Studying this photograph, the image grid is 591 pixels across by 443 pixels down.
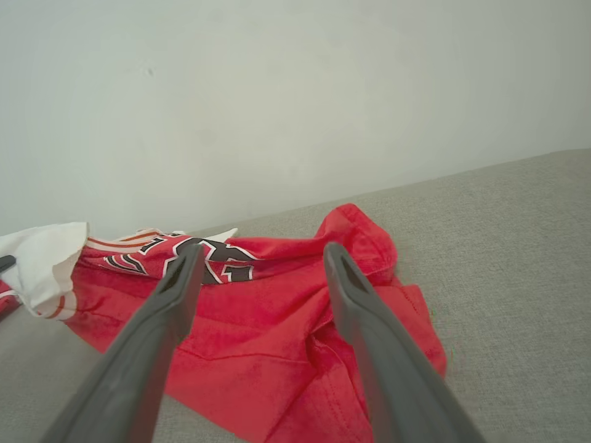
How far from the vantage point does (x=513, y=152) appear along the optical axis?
515 millimetres

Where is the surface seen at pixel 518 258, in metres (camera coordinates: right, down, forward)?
(0.183, 0.030, 0.258)

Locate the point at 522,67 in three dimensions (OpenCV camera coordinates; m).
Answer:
(0.329, -0.224, 0.447)

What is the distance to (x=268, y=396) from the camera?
0.644 feet

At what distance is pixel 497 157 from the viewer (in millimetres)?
522

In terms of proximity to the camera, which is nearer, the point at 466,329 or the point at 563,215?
the point at 466,329

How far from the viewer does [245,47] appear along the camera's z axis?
45.6 cm

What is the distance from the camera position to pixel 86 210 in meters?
0.652

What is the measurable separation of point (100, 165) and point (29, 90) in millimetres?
180

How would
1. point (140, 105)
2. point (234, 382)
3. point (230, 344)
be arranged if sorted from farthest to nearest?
point (140, 105)
point (230, 344)
point (234, 382)

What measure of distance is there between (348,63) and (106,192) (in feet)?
1.792

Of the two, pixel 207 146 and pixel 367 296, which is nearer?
pixel 367 296

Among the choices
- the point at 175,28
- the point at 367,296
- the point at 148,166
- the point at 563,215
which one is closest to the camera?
the point at 367,296

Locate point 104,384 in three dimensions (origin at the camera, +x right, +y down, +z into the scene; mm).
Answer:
(-38, 33, 56)

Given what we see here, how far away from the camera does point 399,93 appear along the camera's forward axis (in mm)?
479

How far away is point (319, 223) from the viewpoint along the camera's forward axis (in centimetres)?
38.2

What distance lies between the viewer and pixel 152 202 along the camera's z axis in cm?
62.5

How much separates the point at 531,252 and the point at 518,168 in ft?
0.568

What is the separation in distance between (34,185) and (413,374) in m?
0.841

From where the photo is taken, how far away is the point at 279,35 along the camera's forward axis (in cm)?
44.6

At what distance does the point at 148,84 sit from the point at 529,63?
59.2 cm

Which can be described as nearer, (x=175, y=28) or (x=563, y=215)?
(x=563, y=215)

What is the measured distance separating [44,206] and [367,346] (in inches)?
33.33
